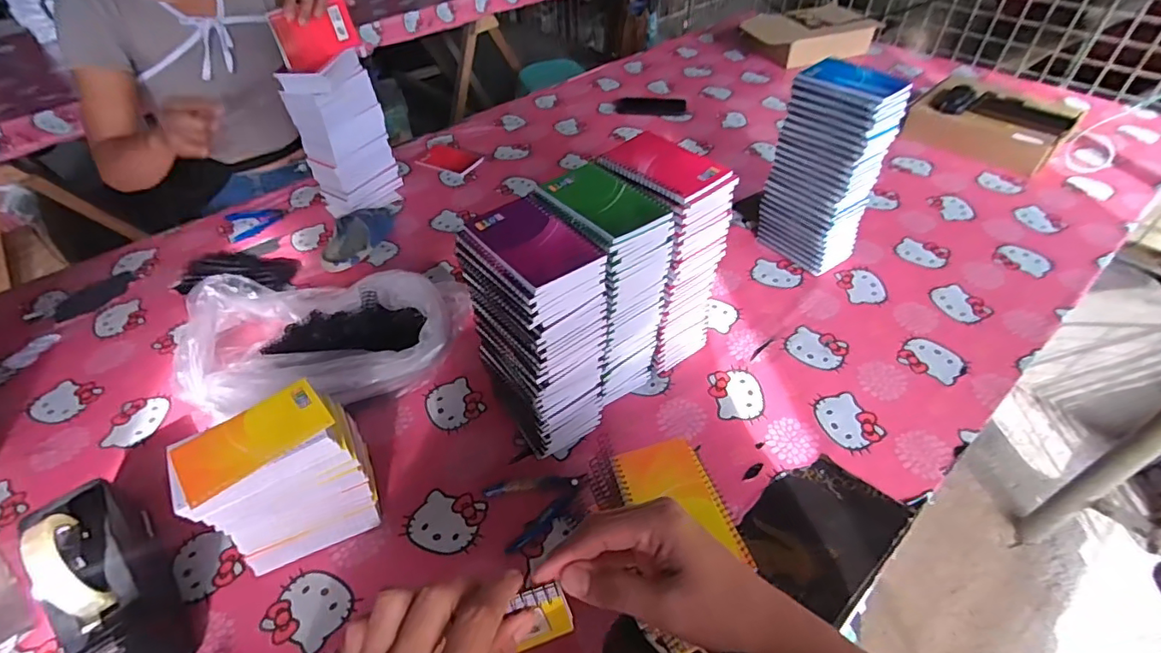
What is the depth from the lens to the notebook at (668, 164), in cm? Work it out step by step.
Edge pixels: (600, 156), (737, 178)
Real size across the view ≈ 15.4 cm
Size in pixels = sqrt((737 - 600)^2 + (178 - 156)^2) = 139 px
Focal length ≈ 540 px
Distance = focal length * real size / size in pixels = 540 * 15.4 / 139 = 59.8 cm
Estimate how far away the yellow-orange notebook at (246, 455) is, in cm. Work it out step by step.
Edge pixels: (174, 488), (330, 409)
Real size across the view ≈ 16.3 cm
Size in pixels = sqrt((330 - 174)^2 + (488 - 409)^2) = 175 px
Distance = focal length * real size / size in pixels = 540 * 16.3 / 175 = 50.3 cm
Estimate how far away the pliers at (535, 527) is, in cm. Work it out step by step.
Edge pixels: (504, 552), (582, 476)
Real size across the view ≈ 12.6 cm
Size in pixels = sqrt((582 - 504)^2 + (552 - 476)^2) = 109 px
Distance = focal length * real size / size in pixels = 540 * 12.6 / 109 = 62.4 cm
